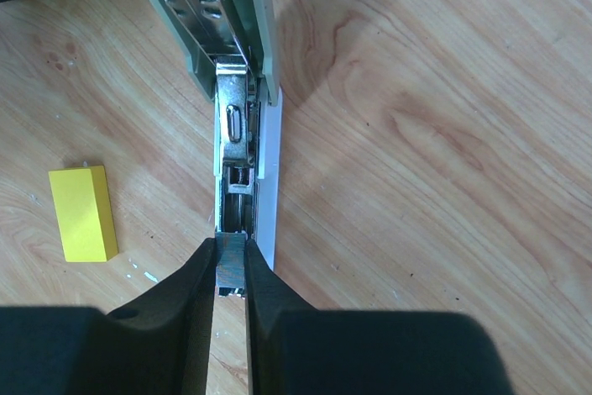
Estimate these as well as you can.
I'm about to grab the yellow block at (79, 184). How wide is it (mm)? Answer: Around 27 mm across.
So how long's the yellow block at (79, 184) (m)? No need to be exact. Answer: It's about 0.05 m long.
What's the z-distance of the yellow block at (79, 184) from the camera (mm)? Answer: 182 mm.
